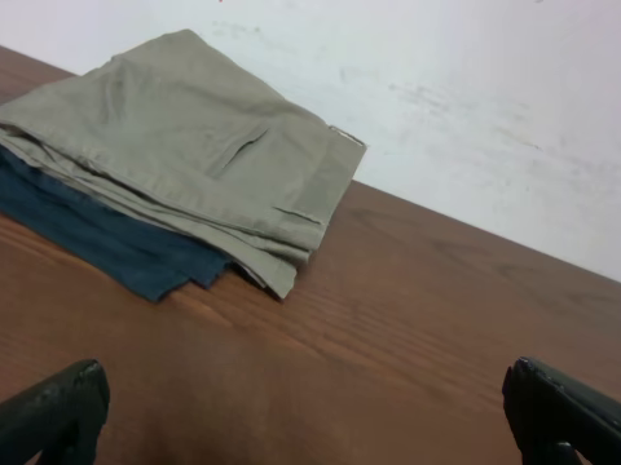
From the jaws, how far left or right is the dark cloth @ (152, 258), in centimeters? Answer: Something like 11.8 cm left.
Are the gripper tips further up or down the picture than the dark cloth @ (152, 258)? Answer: The gripper tips are further down in the picture.
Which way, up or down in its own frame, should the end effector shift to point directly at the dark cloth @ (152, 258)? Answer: You'd move down.
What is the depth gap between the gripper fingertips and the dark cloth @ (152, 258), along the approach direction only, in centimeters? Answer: 20.4 cm.
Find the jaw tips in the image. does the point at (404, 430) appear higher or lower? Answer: In the image, the point at (404, 430) appears lower than the jaw tips.
